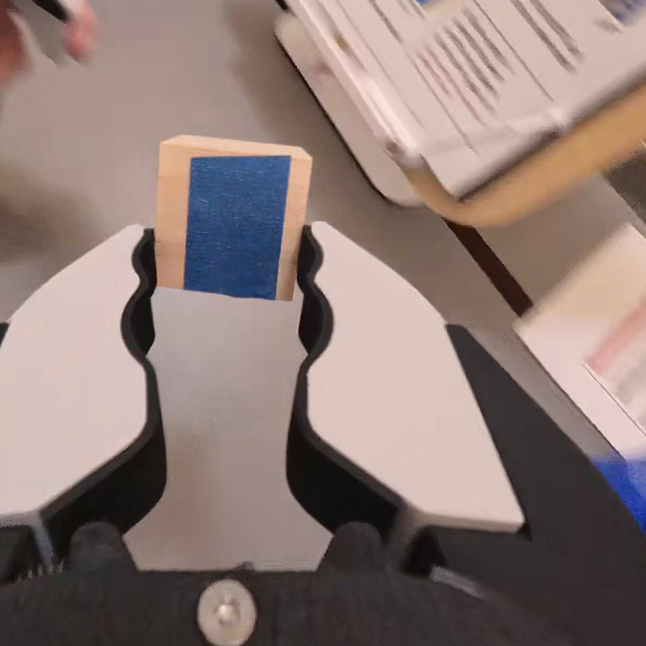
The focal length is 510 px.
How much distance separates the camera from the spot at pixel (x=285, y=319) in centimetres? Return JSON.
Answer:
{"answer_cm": 39.5}
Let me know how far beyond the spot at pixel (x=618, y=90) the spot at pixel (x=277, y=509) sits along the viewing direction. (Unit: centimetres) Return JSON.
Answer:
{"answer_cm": 7.9}
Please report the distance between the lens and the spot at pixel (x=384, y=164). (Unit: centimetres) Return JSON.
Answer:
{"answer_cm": 45.6}
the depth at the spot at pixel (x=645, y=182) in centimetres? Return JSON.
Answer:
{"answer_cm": 161.6}
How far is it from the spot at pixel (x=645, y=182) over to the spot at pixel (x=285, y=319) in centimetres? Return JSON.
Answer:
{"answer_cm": 159.0}
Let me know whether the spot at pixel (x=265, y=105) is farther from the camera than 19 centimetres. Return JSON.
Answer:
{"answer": true}
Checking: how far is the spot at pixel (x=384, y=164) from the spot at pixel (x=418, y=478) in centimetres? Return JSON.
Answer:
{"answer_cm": 41.9}
